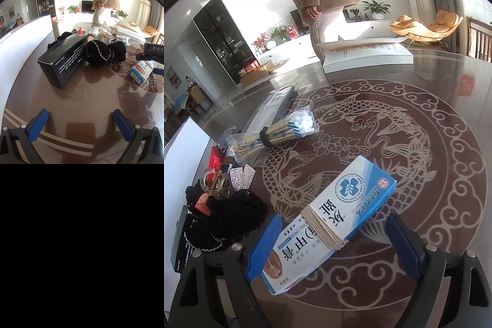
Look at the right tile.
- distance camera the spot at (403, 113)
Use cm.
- 17.5cm
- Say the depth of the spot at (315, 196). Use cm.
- 15.2cm
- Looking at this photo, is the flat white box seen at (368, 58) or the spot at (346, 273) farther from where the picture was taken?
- The flat white box seen at (368, 58)
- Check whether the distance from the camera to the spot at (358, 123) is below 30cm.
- Yep
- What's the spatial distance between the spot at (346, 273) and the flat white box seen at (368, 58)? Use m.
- 0.361m
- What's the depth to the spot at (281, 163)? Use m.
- 0.193m
